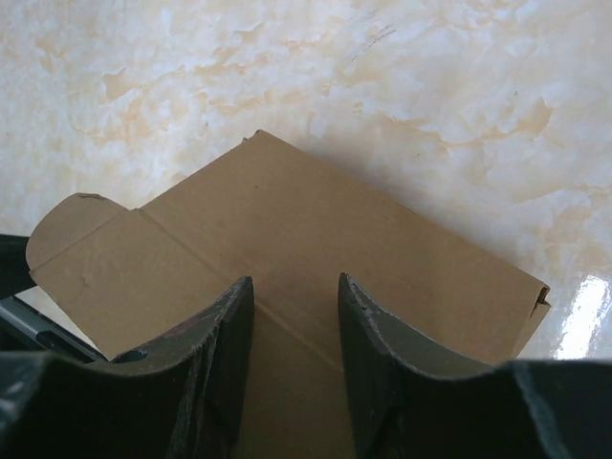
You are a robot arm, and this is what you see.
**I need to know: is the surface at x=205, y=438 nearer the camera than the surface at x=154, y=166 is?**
Yes

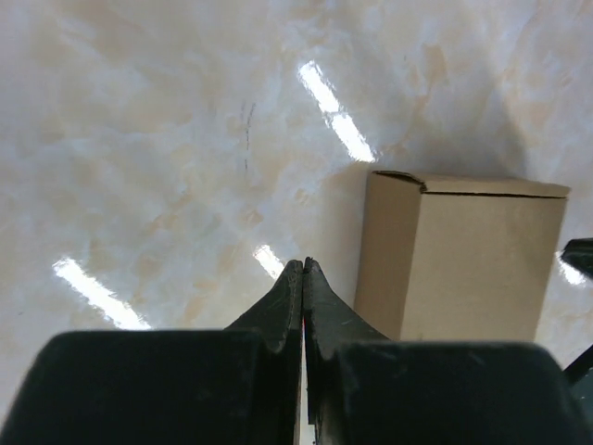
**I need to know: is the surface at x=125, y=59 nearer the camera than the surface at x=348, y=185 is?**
Yes

